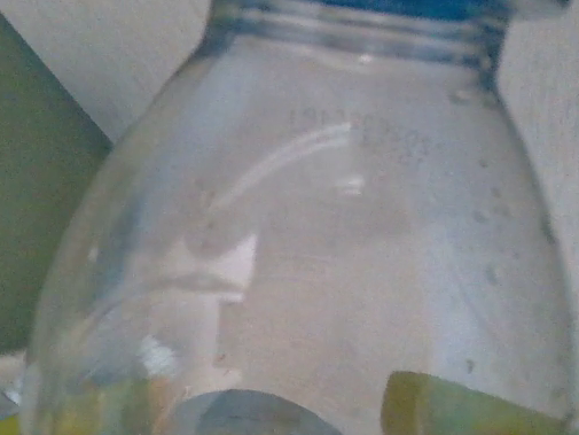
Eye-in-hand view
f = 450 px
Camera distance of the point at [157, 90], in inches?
approx. 15.1in
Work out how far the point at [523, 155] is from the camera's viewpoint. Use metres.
approx. 0.337m
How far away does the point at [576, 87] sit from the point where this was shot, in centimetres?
approx. 34.2cm
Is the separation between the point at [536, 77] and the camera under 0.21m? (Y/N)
N
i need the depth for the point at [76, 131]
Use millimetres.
approx. 276mm
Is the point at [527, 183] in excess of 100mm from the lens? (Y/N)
Y
